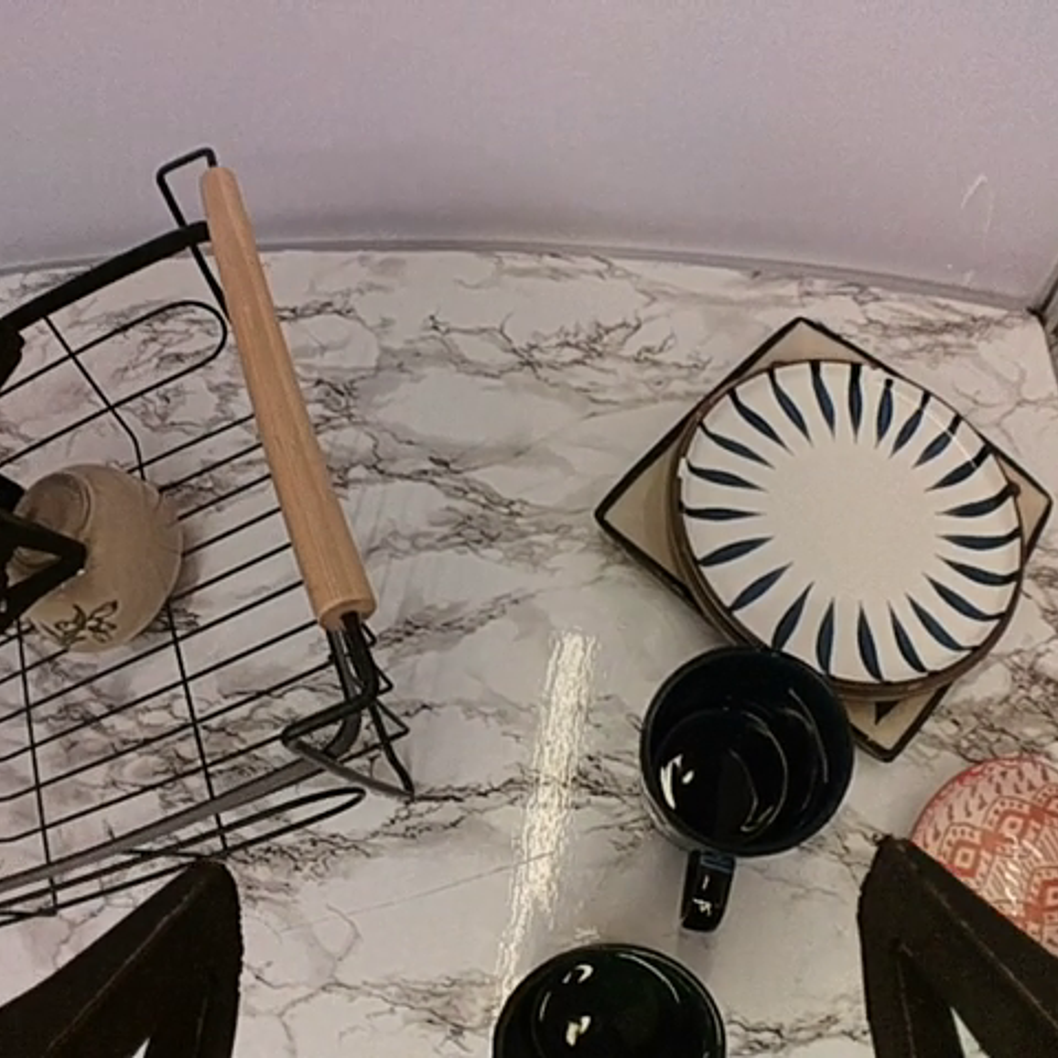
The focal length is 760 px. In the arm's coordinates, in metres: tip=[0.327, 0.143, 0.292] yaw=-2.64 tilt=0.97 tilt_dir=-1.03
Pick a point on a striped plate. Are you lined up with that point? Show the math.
Striped plate: pixel (847, 512)
Spot straight below the gripper: (577, 916)
Error right in the image: about 0.157 m
Error up in the image: about 0.198 m
Image right, in the arm's axes = (cos(yaw), sin(yaw)) = (cos(-2.64), sin(-2.64)) = (-0.877, -0.481)
Image up, in the arm's axes = (-sin(yaw), cos(yaw)) = (0.481, -0.877)
Move = error right * image right + error up * image up = 0.157 * (-0.877, -0.481) + 0.198 * (0.481, -0.877) = (-0.042, -0.249) m
Target = tip + move = (0.327, 0.143) + (-0.042, -0.249) = (0.285, -0.106) m
Length of the move = sqrt((-0.042)^2 + (-0.249)^2) = 0.253 m
Lined up (within 0.02 m)? 0.253 >= 0.02, so no
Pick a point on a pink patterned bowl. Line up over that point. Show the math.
Pink patterned bowl: pixel (1012, 827)
Spot straight below the gripper: (577, 916)
Error right in the image: about 0.228 m
Error up in the image: about 0.018 m
Image right, in the arm's axes = (cos(yaw), sin(yaw)) = (cos(-2.64), sin(-2.64)) = (-0.877, -0.481)
Image up, in the arm's axes = (-sin(yaw), cos(yaw)) = (0.481, -0.877)
Move = error right * image right + error up * image up = 0.228 * (-0.877, -0.481) + 0.018 * (0.481, -0.877) = (-0.191, -0.125) m
Target = tip + move = (0.327, 0.143) + (-0.191, -0.125) = (0.136, 0.018) m
Length of the move = sqrt((-0.191)^2 + (-0.125)^2) = 0.228 m
Lined up already (within 0.02 m)? 0.228 >= 0.02, so no
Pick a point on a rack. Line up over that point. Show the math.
Rack: pixel (34, 781)
Spot straight below the gripper: (577, 916)
Error right in the image: about -0.331 m
Error up in the image: about 0.053 m
Image right, in the arm's axes = (cos(yaw), sin(yaw)) = (cos(-2.64), sin(-2.64)) = (-0.877, -0.481)
Image up, in the arm's axes = (-sin(yaw), cos(yaw)) = (0.481, -0.877)
Move = error right * image right + error up * image up = -0.331 * (-0.877, -0.481) + 0.053 * (0.481, -0.877) = (0.316, 0.113) m
Target = tip + move = (0.327, 0.143) + (0.316, 0.113) = (0.643, 0.256) m
Length of the move = sqrt(0.316^2 + 0.113^2) = 0.336 m
Lined up already (within 0.02 m)? 0.336 >= 0.02, so no
